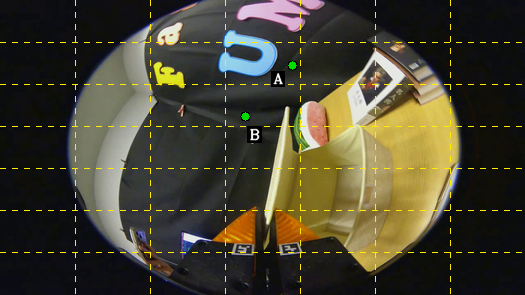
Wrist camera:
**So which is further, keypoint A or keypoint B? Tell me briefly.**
Keypoint B, I'd say.

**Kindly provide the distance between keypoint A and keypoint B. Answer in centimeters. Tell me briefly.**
My estimate is 55.9 cm.

